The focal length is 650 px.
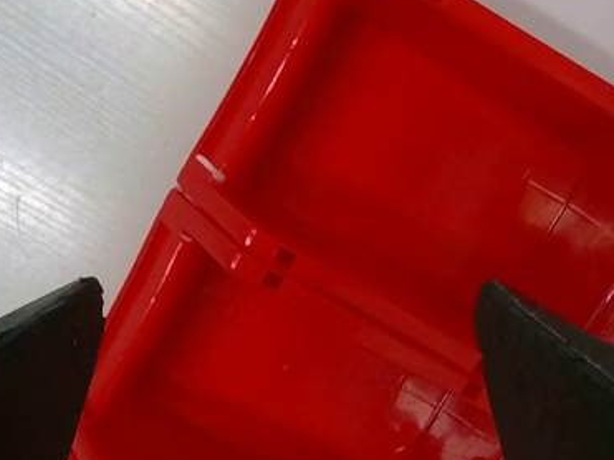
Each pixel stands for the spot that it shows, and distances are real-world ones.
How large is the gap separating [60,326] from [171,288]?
0.16 metres

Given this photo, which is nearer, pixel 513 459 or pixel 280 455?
pixel 513 459

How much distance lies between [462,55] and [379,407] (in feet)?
0.59

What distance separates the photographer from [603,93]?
234mm

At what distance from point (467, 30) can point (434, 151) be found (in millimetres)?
84

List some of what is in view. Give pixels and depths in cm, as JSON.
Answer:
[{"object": "glossy red plastic tray", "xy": [429, 134], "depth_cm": 31.2}]

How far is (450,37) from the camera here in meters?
0.25

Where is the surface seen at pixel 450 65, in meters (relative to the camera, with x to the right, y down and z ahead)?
(0.065, -0.074, 0.291)

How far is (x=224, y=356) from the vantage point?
330 millimetres

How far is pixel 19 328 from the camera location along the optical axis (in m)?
0.11

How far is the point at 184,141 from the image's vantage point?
315 millimetres

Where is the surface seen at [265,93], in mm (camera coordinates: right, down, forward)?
(-17, -57, 270)

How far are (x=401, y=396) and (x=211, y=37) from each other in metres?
0.20

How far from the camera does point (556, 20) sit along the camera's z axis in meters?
0.30

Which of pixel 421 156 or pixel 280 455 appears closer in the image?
pixel 421 156

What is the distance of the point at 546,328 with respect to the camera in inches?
4.34

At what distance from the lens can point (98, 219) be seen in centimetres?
32.1
